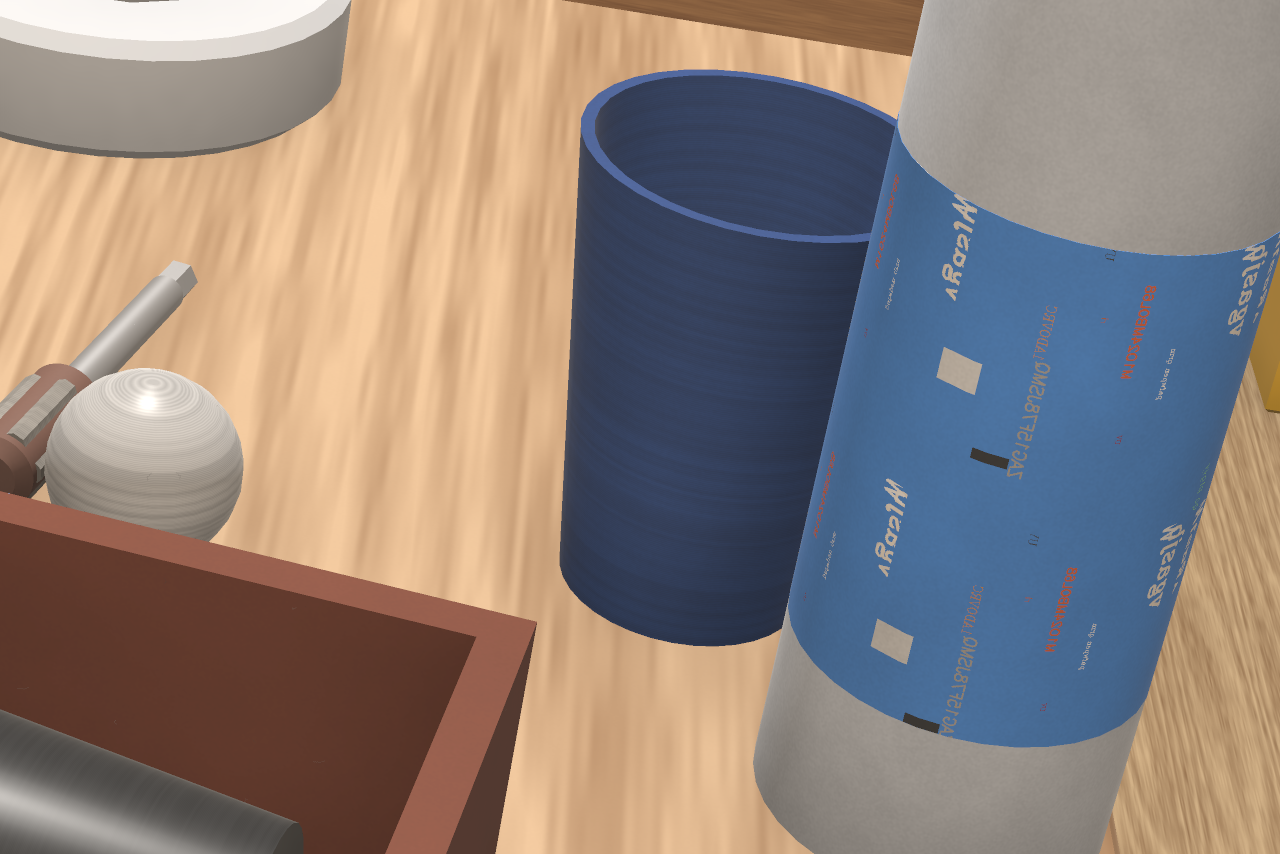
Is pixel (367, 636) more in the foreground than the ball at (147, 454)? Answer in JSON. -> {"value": true}
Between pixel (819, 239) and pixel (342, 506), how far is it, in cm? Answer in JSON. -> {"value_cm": 14.8}
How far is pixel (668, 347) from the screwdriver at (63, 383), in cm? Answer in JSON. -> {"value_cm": 14.8}
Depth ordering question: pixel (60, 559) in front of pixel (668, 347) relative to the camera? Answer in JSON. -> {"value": true}
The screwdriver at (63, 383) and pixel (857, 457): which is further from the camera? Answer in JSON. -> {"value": "screwdriver at (63, 383)"}
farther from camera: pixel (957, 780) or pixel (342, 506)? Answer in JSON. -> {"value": "pixel (342, 506)"}
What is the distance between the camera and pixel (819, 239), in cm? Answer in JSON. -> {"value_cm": 65.3}
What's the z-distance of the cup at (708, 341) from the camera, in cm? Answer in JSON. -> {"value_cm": 66.7}
